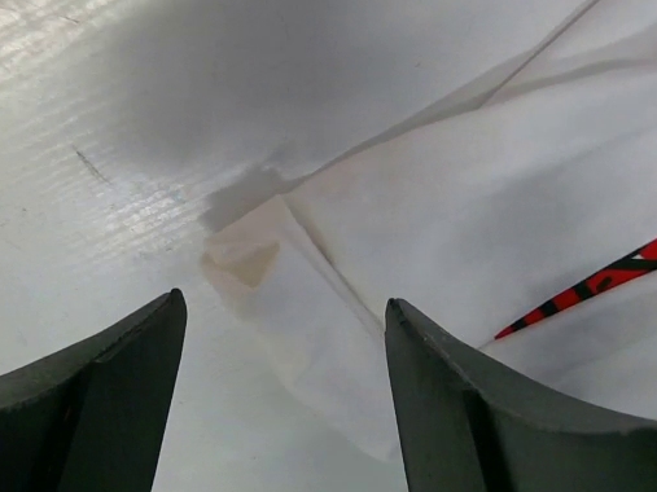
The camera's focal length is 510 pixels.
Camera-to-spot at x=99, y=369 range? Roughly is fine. Measured from the camera, the spot at x=99, y=369 is 88 mm away.
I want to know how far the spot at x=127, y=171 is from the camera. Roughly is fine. Measured from the camera, the spot at x=127, y=171 is 182 mm away.
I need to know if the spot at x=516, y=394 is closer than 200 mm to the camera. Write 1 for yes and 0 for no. 1
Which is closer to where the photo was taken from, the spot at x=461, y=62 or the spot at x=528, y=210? Comparing the spot at x=461, y=62 with the spot at x=528, y=210, the nearer to the camera is the spot at x=461, y=62.
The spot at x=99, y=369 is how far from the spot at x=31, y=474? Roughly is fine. The straight-line distance between the spot at x=31, y=474 and the spot at x=99, y=369 is 24 mm.
